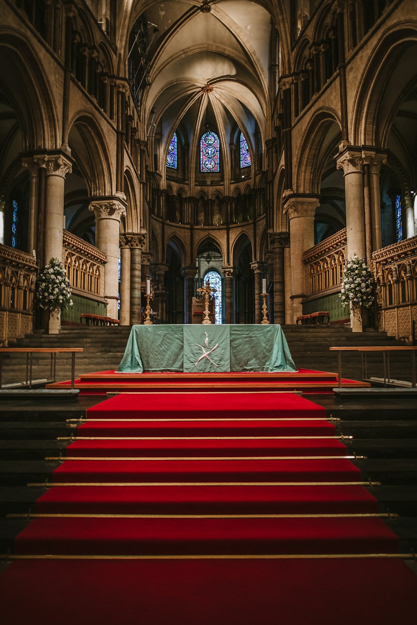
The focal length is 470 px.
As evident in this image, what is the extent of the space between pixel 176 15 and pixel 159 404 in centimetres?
2433

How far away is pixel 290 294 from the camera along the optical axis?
66.4ft

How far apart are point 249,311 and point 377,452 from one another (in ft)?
104

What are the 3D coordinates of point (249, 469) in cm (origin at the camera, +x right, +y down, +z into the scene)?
(36, 135, 404)

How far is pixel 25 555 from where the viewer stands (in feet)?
10.6

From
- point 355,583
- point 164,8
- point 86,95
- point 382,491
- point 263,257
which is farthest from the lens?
point 263,257

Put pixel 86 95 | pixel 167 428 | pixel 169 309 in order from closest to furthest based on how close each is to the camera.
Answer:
pixel 167 428 < pixel 86 95 < pixel 169 309

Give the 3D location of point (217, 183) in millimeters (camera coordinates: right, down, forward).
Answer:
(648, -8949, 32562)

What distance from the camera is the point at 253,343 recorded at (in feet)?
25.8

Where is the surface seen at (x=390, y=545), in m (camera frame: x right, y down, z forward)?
(1.26, 1.61, 3.25)

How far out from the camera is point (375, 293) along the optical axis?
12.5m

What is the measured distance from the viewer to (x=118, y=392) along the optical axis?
641cm

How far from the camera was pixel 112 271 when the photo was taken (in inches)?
690

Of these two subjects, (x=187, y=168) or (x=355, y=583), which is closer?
(x=355, y=583)

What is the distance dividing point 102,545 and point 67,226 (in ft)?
82.6

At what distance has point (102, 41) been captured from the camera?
17.3 metres

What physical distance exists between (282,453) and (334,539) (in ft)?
3.80

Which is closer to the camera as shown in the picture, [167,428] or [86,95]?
[167,428]

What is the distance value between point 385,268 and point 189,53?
19.8 m

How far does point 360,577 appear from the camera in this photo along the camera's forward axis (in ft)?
9.58

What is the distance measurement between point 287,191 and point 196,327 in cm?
1189

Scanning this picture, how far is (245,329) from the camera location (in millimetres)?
7855

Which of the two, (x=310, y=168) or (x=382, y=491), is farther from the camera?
(x=310, y=168)
